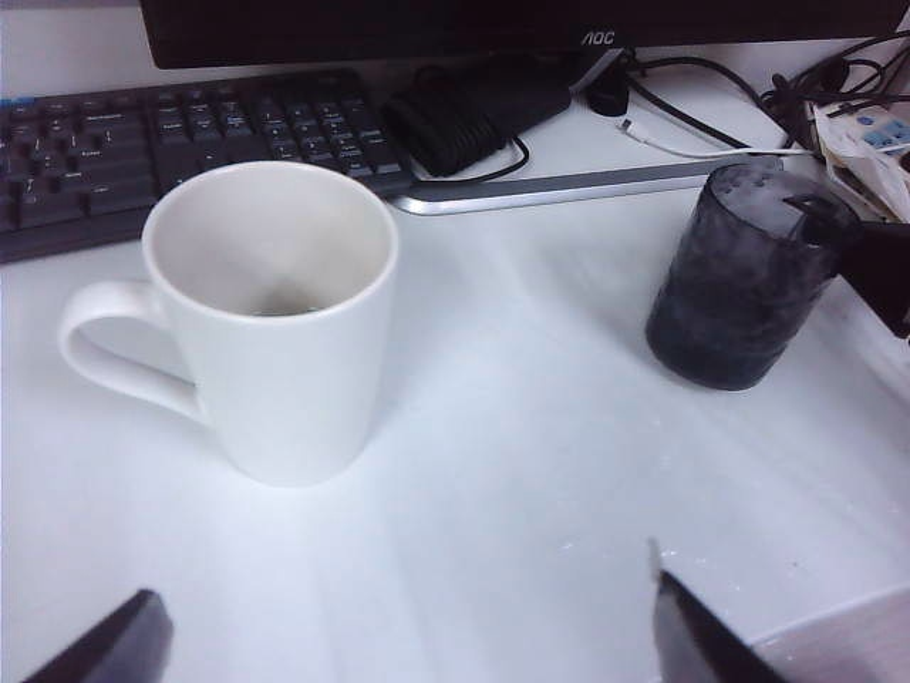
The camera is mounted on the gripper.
To slide the white cup toward the centre of the photo, which side of it should I push, right or left?
Left.
Should someone behind the camera, looking the same way, grab the white cup with their right or left hand to avoid reaching across their body?
Left.
